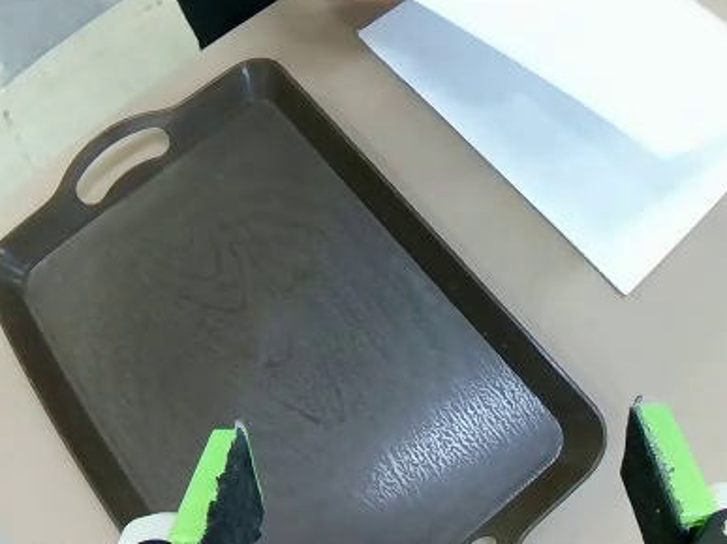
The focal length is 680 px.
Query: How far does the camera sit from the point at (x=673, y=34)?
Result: 47.3 cm
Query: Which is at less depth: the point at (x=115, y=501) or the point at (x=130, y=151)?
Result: the point at (x=115, y=501)
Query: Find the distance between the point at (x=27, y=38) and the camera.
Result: 172.0 cm
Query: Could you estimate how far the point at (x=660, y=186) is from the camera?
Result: 47.6 cm
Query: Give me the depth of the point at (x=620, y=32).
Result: 46.5 cm
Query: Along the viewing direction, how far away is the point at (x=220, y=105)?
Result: 51.1 cm
